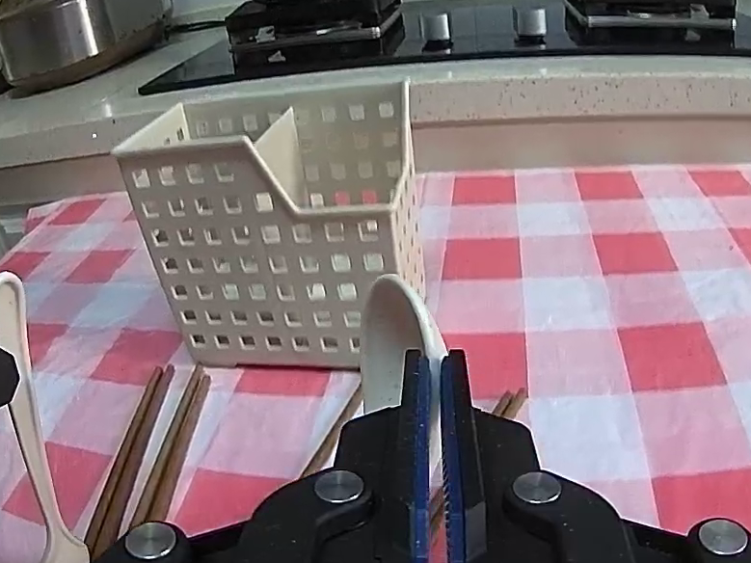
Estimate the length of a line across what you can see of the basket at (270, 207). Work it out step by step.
Real size ≈ 15.8 cm
Edges: (259, 98), (283, 365)
Size in pixels = √((283 - 259)² + (365 - 98)²) = 268 px
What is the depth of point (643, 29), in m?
0.669
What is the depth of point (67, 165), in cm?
60.9
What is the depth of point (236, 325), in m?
0.326
